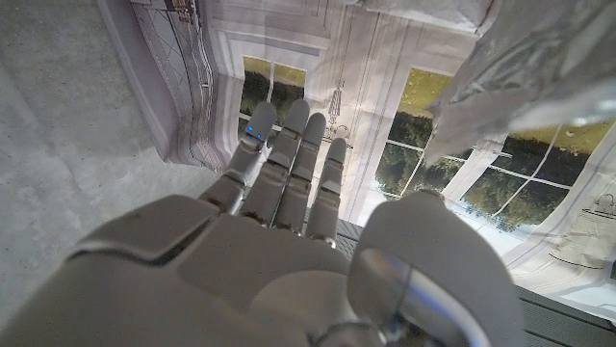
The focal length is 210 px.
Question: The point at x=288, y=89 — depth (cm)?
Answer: Its depth is about 46.8 centimeters.

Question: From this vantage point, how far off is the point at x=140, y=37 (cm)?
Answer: I'd estimate 51.6 centimeters.

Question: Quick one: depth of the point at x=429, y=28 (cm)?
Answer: It's about 35.4 centimeters away.

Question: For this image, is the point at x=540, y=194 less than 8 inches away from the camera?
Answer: nope

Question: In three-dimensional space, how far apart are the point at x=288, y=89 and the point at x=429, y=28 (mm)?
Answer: It comes to 276 millimeters.

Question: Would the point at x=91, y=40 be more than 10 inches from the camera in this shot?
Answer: yep

